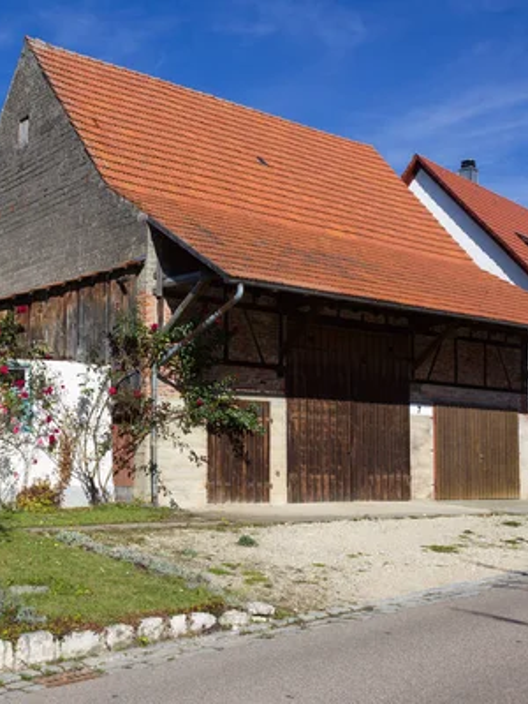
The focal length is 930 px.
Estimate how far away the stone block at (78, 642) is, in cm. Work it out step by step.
Edges: (59, 647), (102, 640)
Physical size ≈ 30.1 cm
Size in the image = sqrt((102 - 59)^2 + (647 - 640)^2) = 44 px
Depth = focal length * physical size / size in the image = 930 * 30.1 / 44 = 636.2 cm
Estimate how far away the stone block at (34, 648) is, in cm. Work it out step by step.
Edges: (15, 648), (58, 648)
Physical size ≈ 28.5 cm
Size in the image = 58 - 15 = 43 px
Depth = focal length * physical size / size in the image = 930 * 28.5 / 43 = 616.4 cm
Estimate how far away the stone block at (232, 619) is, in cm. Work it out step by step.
Edges: (218, 619), (250, 619)
Physical size ≈ 25.2 cm
Size in the image = 250 - 218 = 32 px
Depth = focal length * physical size / size in the image = 930 * 25.2 / 32 = 732.4 cm
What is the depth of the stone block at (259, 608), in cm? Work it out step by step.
Edges: (246, 607), (275, 610)
Physical size ≈ 24.6 cm
Size in the image = sqrt((275 - 246)^2 + (610 - 607)^2) = 29 px
Depth = focal length * physical size / size in the image = 930 * 24.6 / 29 = 788.9 cm
